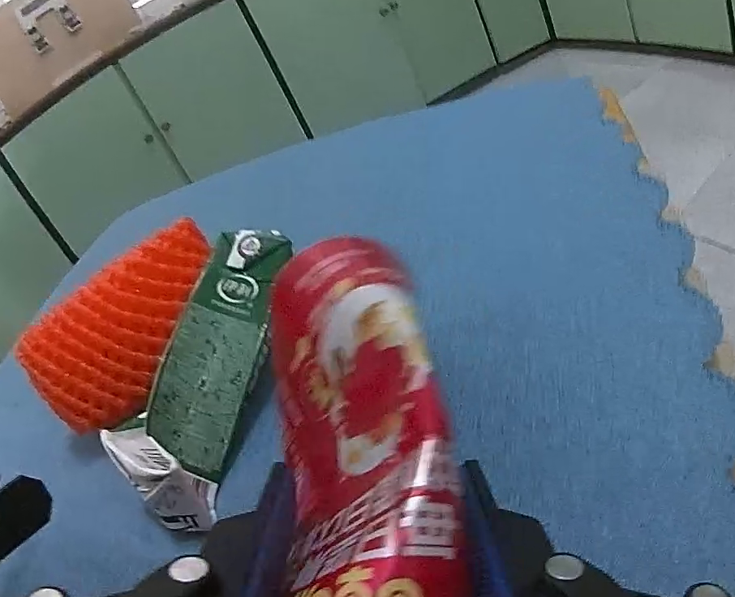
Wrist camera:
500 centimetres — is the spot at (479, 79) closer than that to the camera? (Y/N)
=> Y
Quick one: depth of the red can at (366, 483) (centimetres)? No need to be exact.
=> Roughly 10 centimetres.
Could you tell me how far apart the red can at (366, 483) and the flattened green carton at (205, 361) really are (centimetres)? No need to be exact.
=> Somewhere around 11 centimetres.
